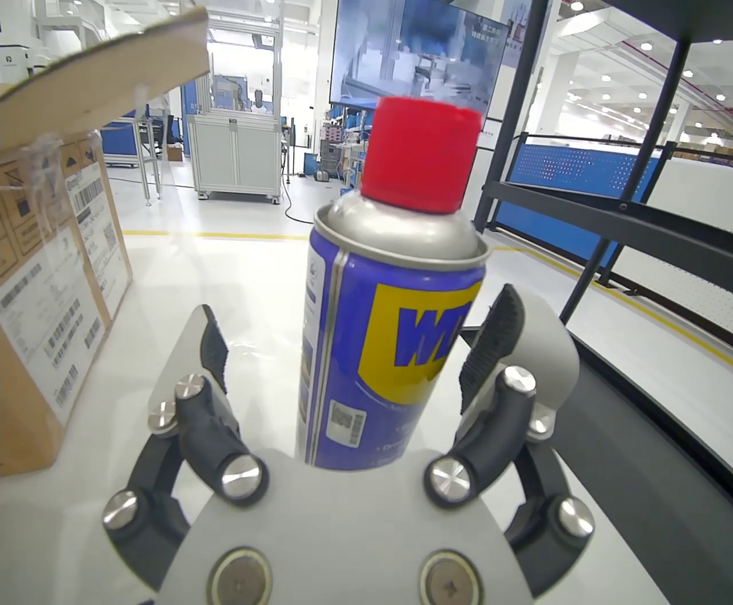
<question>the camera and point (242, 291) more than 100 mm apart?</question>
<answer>yes</answer>
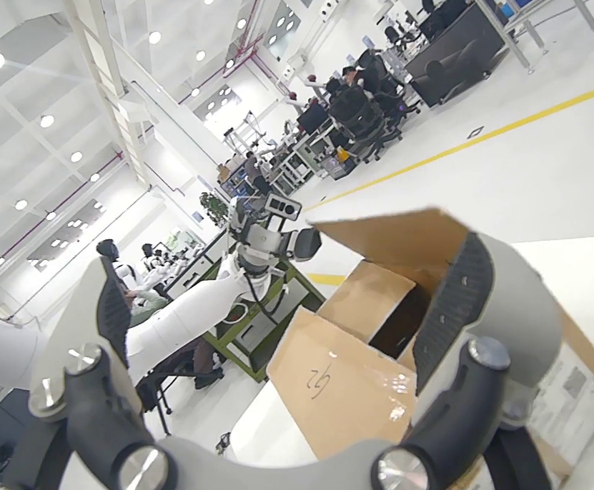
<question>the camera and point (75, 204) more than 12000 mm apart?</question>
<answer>no</answer>
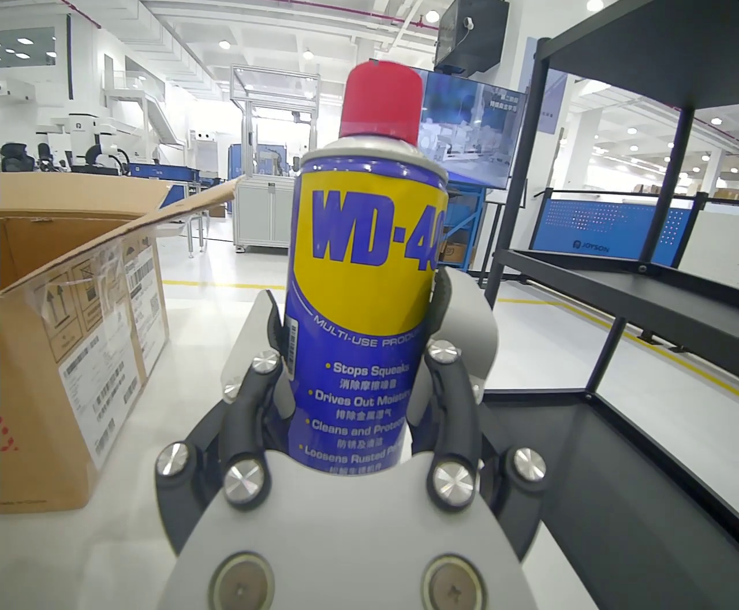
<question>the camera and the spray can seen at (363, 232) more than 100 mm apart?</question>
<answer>no</answer>
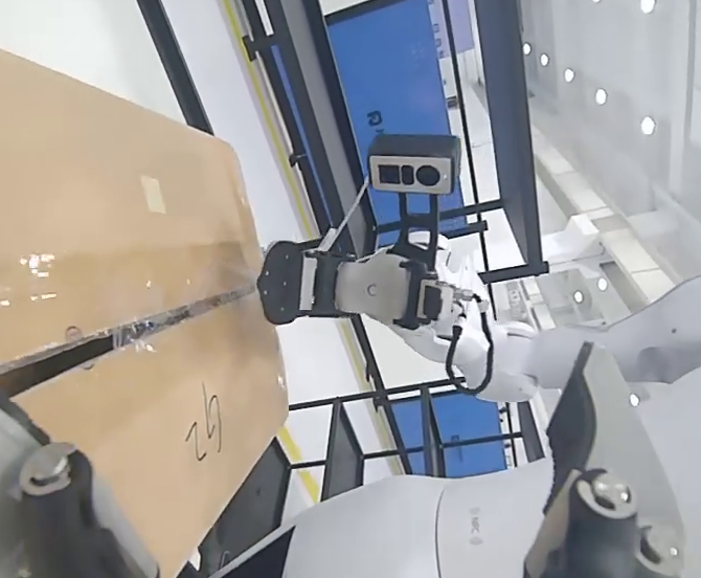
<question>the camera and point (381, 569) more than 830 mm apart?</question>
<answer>no</answer>
